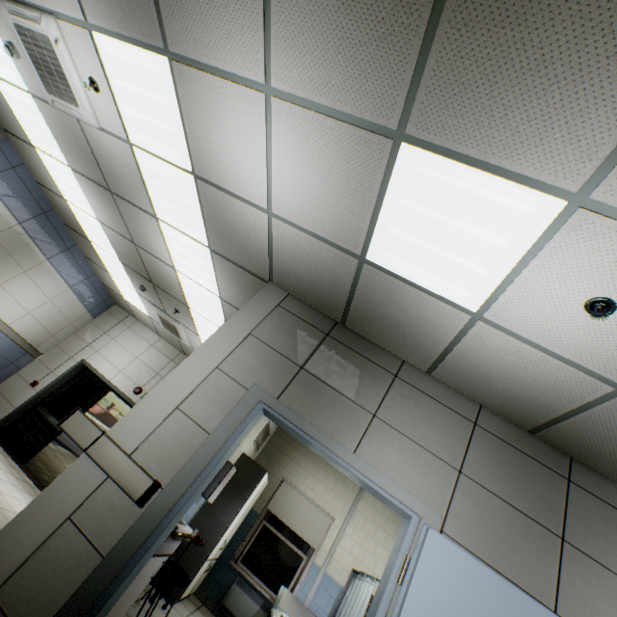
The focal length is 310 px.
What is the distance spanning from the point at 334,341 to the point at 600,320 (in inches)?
81.9

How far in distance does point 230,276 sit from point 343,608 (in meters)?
5.65

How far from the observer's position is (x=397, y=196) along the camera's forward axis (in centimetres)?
211

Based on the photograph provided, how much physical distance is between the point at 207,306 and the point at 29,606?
388 centimetres

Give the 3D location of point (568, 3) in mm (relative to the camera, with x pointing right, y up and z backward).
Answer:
(1017, 1195, -1208)

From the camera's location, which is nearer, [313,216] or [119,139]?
[313,216]

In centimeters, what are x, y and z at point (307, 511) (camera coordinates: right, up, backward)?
(-3, -427, -650)

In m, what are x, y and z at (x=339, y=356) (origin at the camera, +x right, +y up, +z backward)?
(0.32, -0.49, -3.19)

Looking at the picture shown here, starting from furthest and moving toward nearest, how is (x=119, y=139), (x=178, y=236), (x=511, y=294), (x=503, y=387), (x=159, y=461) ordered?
(x=178, y=236) → (x=119, y=139) → (x=503, y=387) → (x=159, y=461) → (x=511, y=294)

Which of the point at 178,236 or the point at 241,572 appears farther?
the point at 241,572

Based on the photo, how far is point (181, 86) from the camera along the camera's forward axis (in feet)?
8.39

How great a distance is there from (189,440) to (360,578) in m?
4.66

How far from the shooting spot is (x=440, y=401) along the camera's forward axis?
9.76 feet

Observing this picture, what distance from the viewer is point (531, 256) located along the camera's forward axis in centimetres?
188

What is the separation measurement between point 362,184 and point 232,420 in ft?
7.15

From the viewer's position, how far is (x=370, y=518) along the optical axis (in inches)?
259

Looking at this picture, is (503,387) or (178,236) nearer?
(503,387)

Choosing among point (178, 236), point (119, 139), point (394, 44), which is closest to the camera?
point (394, 44)

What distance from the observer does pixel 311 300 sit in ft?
11.3

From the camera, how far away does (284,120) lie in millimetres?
2221

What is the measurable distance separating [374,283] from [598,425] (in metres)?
2.02

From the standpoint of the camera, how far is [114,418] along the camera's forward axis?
36.9 metres

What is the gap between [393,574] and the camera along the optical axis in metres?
2.15
